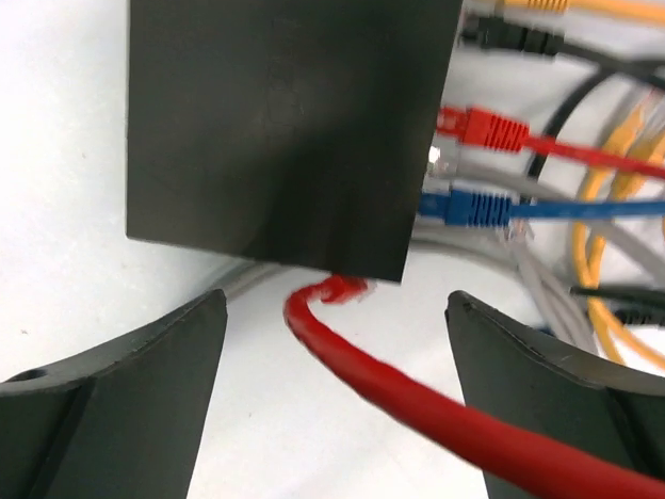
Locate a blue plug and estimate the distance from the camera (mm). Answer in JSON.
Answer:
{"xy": [467, 207], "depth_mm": 149}

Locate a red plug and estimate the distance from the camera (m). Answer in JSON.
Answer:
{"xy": [489, 126], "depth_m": 0.146}

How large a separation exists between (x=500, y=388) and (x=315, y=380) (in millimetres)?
126

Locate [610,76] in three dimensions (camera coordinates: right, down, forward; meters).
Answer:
(0.127, -0.079, 0.187)

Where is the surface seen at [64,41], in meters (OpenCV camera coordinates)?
(-0.092, -0.072, 0.144)

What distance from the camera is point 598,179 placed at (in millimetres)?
203

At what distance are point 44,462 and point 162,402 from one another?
3.7cm

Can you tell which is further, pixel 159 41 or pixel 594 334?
pixel 594 334

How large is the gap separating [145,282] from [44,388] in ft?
0.387

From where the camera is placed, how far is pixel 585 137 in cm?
19.5

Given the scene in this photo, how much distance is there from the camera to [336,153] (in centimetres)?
12.9

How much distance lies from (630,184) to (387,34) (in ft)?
0.538

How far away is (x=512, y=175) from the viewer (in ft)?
0.624

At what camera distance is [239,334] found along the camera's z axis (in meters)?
0.193

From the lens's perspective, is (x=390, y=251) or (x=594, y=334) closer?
(x=390, y=251)

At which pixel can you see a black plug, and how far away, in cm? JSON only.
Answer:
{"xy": [505, 36], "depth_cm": 14.8}

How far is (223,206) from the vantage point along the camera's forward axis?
136 mm

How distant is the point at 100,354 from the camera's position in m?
0.089

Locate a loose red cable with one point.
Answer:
(398, 386)

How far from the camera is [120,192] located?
164mm

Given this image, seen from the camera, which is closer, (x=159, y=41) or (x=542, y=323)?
(x=159, y=41)
